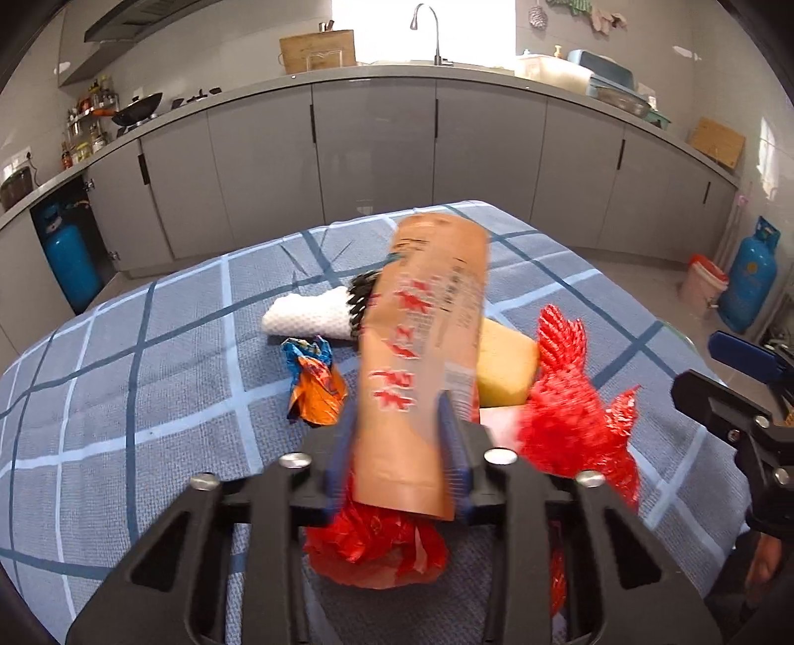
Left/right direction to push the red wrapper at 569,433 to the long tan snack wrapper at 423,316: left.
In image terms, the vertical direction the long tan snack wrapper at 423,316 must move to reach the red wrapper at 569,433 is down.
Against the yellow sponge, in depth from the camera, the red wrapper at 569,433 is closer.
